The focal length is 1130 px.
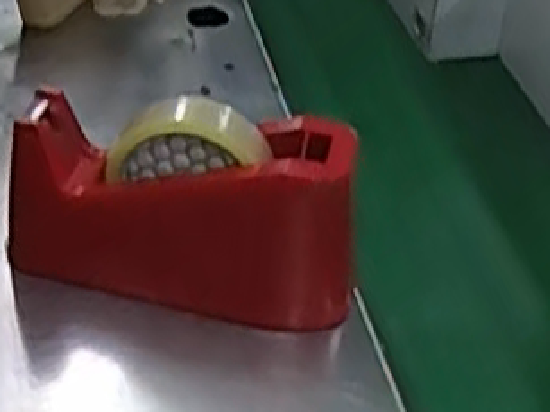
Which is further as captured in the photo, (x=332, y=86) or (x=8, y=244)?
(x=332, y=86)

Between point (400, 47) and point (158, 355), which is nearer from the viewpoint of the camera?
point (158, 355)

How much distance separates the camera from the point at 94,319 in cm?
65.3

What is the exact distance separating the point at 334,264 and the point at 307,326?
0.046 m

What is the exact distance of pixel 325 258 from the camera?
2.180 feet

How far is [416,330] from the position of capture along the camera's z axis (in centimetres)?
70.7

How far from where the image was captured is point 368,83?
3.008ft

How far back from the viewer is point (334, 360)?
2.136 ft

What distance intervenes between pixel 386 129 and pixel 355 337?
0.247m

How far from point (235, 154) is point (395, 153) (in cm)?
21.1

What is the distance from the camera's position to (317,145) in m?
0.641

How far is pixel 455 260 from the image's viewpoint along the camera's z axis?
774mm

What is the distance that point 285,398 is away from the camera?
624 millimetres

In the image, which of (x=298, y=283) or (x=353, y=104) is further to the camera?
(x=353, y=104)

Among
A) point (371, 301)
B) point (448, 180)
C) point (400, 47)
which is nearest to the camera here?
point (371, 301)

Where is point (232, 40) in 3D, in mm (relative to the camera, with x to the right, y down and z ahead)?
(-37, -141, 964)

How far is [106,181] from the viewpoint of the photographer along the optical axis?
0.656 m

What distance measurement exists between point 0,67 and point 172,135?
12.68 inches

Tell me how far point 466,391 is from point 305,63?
0.340m

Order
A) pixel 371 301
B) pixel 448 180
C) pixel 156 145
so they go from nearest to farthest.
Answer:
pixel 156 145 < pixel 371 301 < pixel 448 180

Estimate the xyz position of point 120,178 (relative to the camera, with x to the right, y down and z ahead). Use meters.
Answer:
(-0.091, -0.016, 0.662)

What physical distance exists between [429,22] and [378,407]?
434mm

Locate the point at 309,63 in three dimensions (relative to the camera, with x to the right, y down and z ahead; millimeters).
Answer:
(27, -115, 923)
